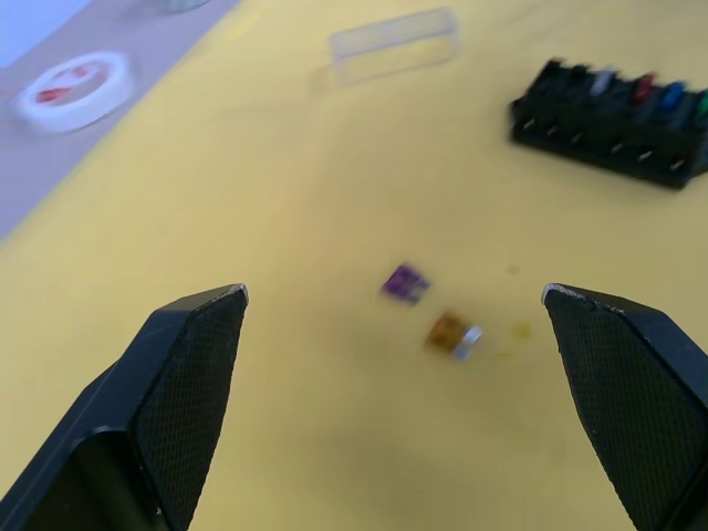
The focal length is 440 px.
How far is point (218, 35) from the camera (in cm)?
41.5
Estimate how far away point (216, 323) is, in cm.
8.2
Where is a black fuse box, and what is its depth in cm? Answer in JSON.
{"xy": [647, 141], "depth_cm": 20.9}
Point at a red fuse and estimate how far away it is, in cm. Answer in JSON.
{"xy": [645, 83], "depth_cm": 20.8}
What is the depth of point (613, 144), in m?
0.22
